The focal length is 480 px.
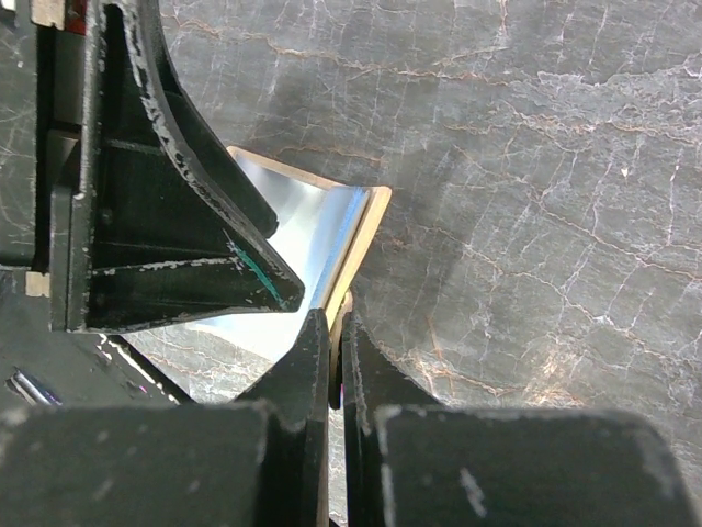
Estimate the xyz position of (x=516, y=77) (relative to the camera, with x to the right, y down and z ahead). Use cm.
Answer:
(8.0, -9.1, 23.2)

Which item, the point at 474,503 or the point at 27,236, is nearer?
the point at 474,503

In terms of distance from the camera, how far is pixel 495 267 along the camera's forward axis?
23.0 cm

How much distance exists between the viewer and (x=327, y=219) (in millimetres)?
245

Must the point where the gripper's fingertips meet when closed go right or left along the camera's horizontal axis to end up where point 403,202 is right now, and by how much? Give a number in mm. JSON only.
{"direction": "right", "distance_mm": 31}

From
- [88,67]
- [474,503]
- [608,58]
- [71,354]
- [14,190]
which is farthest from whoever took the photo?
[71,354]

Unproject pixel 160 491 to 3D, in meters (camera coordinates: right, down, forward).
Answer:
(-0.012, 0.015, 0.030)

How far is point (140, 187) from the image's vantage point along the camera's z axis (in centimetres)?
14.1

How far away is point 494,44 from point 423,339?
0.151m

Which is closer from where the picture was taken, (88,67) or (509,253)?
(88,67)

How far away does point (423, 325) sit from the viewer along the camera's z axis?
23.9 centimetres

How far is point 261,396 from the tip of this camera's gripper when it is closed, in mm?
71

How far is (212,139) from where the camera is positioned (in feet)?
0.677

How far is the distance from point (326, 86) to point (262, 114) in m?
0.041

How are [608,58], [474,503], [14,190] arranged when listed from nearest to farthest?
[474,503] → [14,190] → [608,58]

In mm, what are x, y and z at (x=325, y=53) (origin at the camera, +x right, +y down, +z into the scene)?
(-14, -117, 263)

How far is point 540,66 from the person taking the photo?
22.9cm

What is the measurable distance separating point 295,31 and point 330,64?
0.102 ft

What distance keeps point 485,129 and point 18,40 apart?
0.629 feet

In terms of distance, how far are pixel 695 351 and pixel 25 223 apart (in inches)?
10.10

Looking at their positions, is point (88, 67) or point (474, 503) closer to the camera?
point (474, 503)

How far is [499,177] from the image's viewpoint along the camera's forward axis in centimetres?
23.2

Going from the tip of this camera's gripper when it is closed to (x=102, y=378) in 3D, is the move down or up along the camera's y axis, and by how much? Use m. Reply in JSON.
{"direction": "down", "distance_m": 0.056}

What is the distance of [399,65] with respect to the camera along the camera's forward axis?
25.0 cm

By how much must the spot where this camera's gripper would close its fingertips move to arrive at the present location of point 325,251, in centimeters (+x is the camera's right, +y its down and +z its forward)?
(-0.9, -2.3, 8.8)

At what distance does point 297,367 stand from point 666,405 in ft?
0.618

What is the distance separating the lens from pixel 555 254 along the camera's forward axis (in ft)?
0.730
